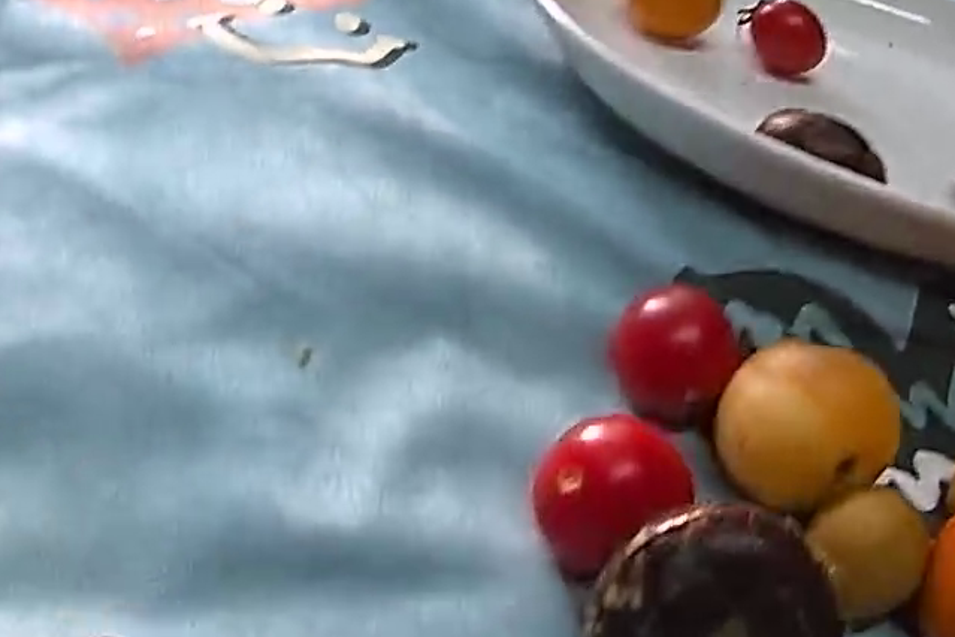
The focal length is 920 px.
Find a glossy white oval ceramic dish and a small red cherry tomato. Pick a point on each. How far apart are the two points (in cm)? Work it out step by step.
Glossy white oval ceramic dish: at (936, 81), depth: about 37.4 cm
Small red cherry tomato: at (612, 471), depth: about 16.2 cm
Offset in the image plane: about 23.4 cm
Depth offset = 37.4 - 16.2 = 21.2 cm
Straight-line distance = sqrt(offset in the image plane^2 + depth offset^2) = sqrt(23.4^2 + 21.2^2) = 31.6 cm
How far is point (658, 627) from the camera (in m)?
0.142
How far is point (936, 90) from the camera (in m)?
0.367
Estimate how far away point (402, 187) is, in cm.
24.9
